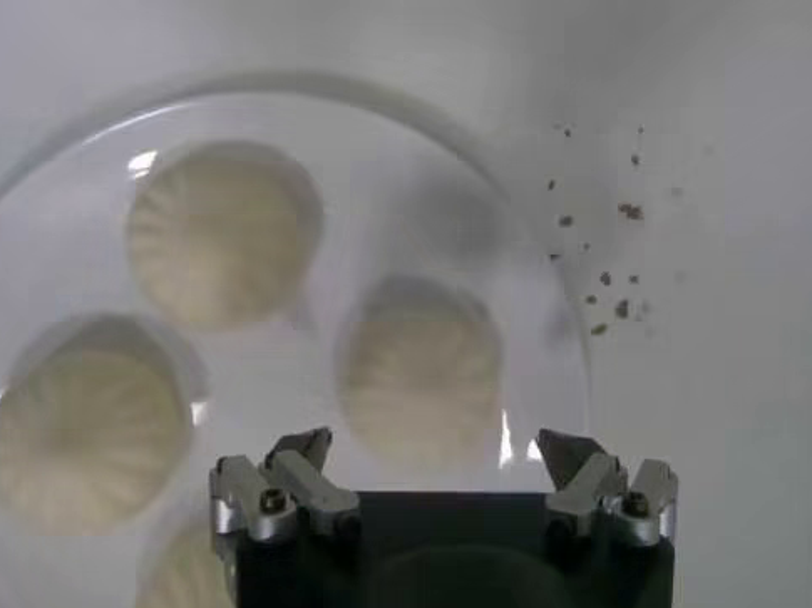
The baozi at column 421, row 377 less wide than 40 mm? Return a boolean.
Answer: false
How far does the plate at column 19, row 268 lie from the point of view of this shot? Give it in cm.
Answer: 25.0 cm
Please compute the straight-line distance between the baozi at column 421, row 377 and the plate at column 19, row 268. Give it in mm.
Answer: 199 mm
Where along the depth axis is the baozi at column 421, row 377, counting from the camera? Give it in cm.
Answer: 29.5 cm
